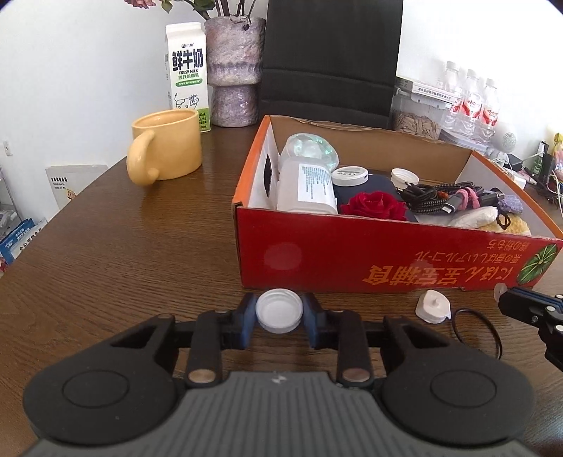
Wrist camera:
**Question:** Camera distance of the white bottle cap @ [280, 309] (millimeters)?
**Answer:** 163 millimeters

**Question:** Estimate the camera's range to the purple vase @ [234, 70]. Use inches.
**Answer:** 16.9 inches

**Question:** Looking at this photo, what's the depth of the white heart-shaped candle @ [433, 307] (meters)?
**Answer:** 0.168 meters

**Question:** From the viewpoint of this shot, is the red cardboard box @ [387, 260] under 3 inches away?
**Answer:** no

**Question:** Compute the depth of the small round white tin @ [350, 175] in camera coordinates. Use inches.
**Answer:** 10.4 inches

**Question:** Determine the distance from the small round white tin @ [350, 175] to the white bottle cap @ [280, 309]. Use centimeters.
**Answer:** 16.7 centimeters

